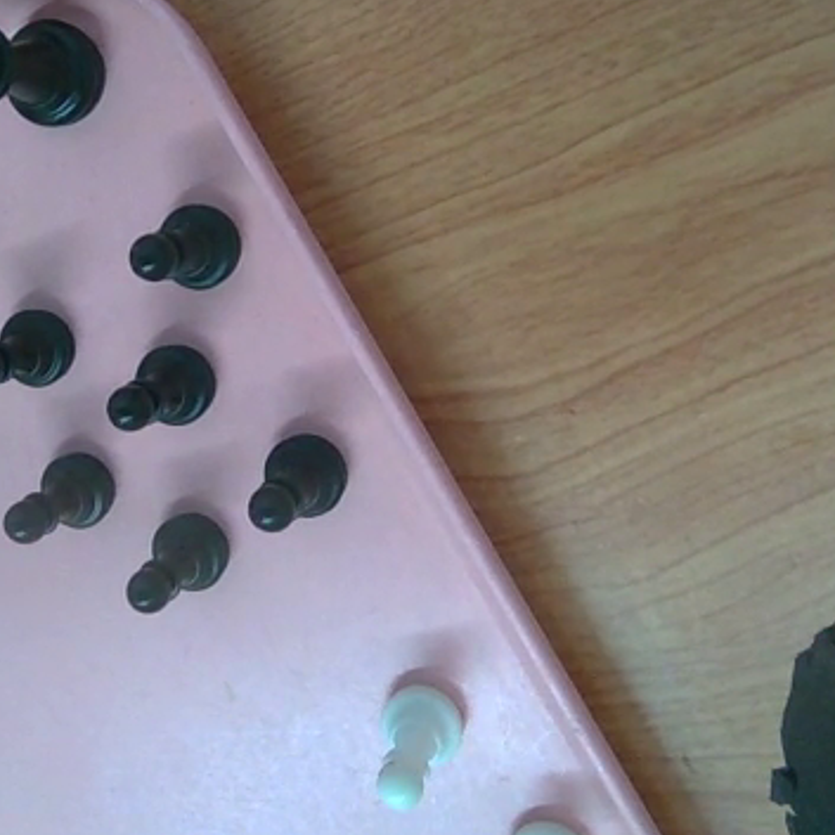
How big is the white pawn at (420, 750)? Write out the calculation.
True size ≈ 2.3 cm
Edges: (416, 804), (425, 686)
Size in pixels = √((425 − 416)² + (804 − 686)²) = 118 px
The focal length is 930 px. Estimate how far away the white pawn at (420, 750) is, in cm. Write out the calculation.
Distance from the camera = focal length × true size / size in pixels = 930 × 2.3 / 118 = 18.1 cm
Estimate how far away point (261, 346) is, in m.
0.175
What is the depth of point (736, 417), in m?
0.156
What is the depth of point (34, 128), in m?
0.179
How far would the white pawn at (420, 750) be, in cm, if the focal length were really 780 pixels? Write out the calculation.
Distance from the camera = focal length × true size / size in pixels = 780 × 2.3 / 118 = 15.2 cm
